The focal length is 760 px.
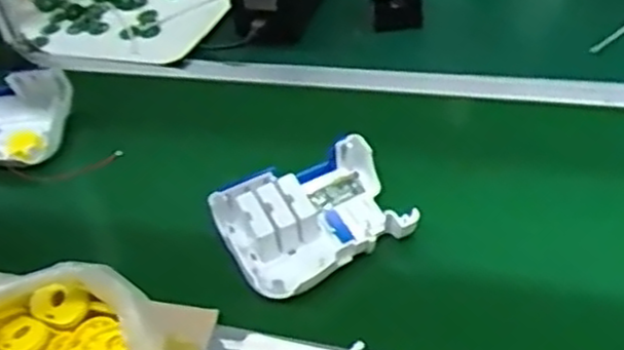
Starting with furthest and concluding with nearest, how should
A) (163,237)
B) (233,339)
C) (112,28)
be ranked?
1. (112,28)
2. (163,237)
3. (233,339)

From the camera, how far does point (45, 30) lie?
44.57 inches

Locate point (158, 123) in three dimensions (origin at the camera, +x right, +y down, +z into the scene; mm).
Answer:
(-201, -67, 996)

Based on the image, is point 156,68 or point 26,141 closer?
point 26,141

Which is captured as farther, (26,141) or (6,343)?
(26,141)

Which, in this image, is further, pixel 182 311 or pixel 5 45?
pixel 5 45

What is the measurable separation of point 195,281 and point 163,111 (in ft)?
0.87

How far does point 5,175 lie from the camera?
36.30 inches

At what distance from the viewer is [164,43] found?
1136 millimetres

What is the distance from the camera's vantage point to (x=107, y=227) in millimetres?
860

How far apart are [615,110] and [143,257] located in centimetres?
57.7

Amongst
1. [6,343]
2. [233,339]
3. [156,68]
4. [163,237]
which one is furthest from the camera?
[156,68]

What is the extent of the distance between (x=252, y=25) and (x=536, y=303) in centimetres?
54.7

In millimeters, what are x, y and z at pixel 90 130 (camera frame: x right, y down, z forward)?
(-290, -58, 994)

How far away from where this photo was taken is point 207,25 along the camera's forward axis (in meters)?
1.17

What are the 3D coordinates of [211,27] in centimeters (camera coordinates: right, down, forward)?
(-15.5, -22.7, 116.9)

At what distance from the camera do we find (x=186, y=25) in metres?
1.18

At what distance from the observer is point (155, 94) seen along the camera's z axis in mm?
1023

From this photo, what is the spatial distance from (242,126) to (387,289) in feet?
1.00

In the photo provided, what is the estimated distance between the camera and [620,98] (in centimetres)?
91.1

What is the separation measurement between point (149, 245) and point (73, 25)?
463mm

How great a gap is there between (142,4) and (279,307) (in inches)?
24.42

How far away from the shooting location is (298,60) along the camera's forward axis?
103.9cm
